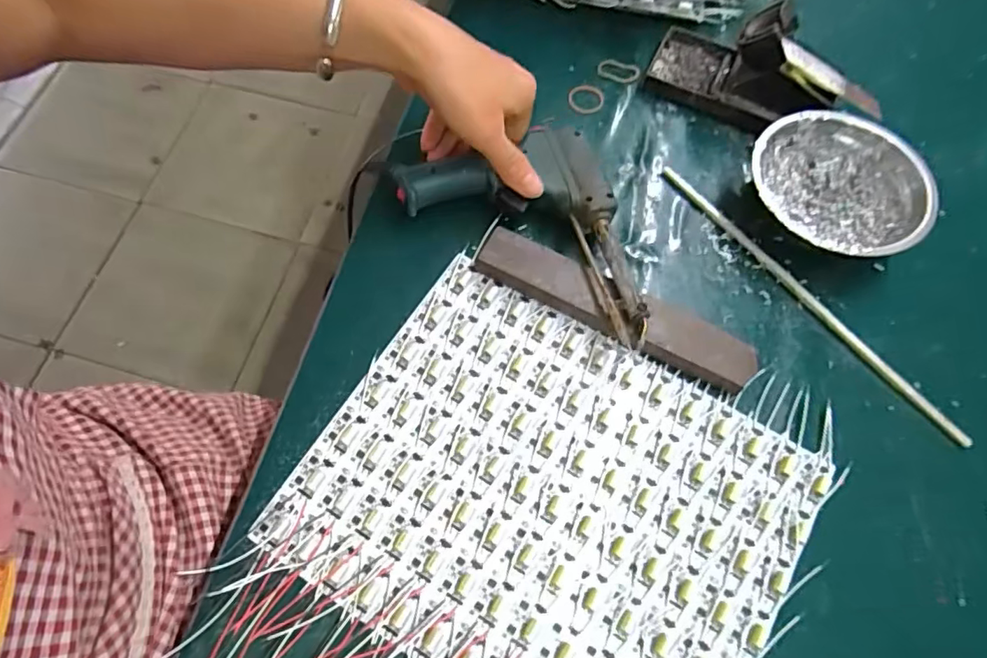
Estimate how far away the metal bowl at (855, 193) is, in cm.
41.4
